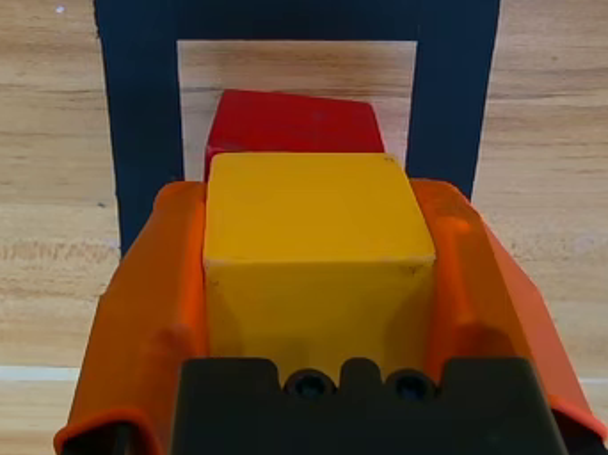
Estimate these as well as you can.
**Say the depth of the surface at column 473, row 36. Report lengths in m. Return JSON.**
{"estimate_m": 0.178}

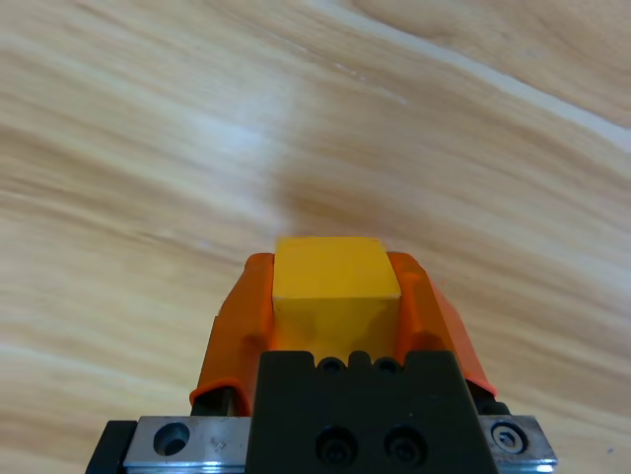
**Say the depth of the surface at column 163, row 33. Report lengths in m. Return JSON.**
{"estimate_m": 0.148}

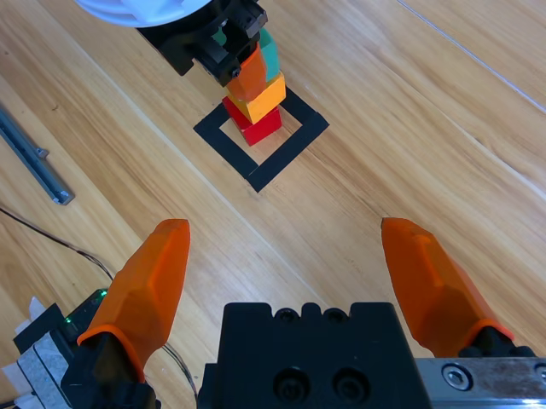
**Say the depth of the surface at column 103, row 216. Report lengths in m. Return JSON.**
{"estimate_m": 0.351}

